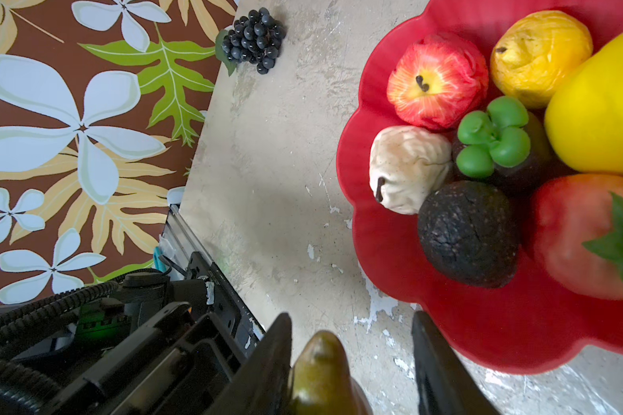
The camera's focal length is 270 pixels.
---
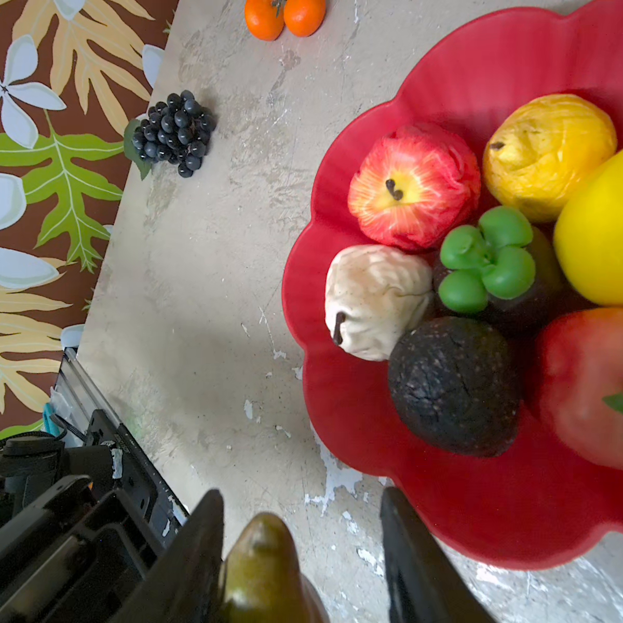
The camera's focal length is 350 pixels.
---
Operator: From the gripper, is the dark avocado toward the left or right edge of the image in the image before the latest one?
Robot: right
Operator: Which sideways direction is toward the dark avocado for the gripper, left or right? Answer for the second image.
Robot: right
